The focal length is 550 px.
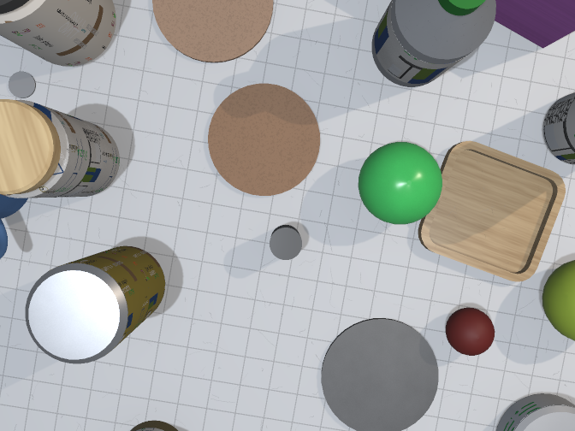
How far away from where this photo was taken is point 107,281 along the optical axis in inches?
13.98

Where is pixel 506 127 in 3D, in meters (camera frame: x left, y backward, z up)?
(-0.190, -0.473, 0.076)

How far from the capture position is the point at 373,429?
1.574ft

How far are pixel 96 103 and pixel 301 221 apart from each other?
7.94 inches

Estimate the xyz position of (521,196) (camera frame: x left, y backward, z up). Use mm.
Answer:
(-204, -473, 17)

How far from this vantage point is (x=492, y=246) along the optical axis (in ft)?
1.557

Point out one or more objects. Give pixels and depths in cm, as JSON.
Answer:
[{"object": "tray", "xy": [493, 211], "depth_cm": 47.3}, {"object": "coaster", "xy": [263, 139], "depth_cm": 46.8}, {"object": "ball", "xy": [400, 183], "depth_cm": 40.9}]

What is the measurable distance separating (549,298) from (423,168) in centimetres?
15.5

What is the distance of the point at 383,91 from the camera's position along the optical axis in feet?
1.546

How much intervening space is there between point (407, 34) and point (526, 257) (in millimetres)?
230

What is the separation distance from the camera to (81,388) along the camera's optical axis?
18.91 inches

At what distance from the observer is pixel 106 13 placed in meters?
0.437

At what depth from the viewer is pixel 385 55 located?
0.430 metres

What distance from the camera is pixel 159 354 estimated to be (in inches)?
18.88

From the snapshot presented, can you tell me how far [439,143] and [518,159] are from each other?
0.068 metres
